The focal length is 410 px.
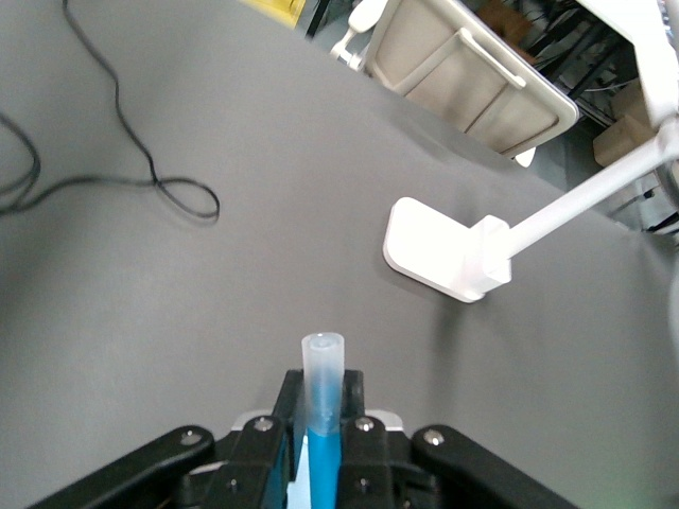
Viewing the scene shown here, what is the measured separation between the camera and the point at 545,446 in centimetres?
56.1

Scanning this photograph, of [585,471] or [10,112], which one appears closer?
[10,112]

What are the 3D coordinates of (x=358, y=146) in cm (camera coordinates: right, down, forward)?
(2.4, -16.8, 63.2)

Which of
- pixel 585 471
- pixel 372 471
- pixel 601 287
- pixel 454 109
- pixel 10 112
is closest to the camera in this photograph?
pixel 372 471

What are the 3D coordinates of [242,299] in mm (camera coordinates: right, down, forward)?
(-111, 49, 457)

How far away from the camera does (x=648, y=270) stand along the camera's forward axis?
0.864 meters

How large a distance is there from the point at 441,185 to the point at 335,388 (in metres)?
0.584

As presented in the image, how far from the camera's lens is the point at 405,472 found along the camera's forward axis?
10.6cm

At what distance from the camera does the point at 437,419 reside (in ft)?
1.656

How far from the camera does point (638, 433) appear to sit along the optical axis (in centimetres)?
65.3

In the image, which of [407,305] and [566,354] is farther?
[566,354]

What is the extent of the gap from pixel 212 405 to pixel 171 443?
31.9 centimetres

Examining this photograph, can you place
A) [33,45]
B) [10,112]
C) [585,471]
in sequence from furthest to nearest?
[585,471] > [33,45] > [10,112]

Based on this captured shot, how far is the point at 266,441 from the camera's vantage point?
111 mm

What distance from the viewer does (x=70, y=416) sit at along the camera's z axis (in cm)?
34.9

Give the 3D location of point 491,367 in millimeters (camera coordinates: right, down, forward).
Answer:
(210, 157, 575)

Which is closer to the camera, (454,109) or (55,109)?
(55,109)

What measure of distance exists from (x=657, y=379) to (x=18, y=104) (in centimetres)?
103.0

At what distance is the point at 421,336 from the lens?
54.4 cm

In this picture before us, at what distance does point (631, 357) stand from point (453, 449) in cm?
79.8

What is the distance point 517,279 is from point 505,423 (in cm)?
23.4

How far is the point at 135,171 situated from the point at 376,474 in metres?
0.467

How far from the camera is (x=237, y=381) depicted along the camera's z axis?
42.0 centimetres
